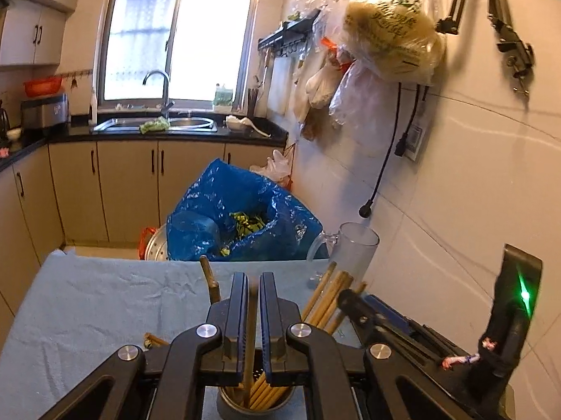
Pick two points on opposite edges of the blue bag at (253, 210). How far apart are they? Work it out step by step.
Physical span ~ 40.8 cm
Opposite edges: (174, 210), (308, 210)
Span in the image = 308 - 174 = 134 px
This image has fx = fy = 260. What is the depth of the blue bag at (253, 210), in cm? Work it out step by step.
Depth = focal length * physical span / span in the image = 260 * 40.8 / 134 = 79.2 cm
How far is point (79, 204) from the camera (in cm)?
134.0
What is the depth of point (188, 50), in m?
1.579
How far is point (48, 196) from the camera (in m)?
1.188
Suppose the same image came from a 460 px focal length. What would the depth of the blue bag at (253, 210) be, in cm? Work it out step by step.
Depth = focal length * physical span / span in the image = 460 * 40.8 / 134 = 140.1 cm
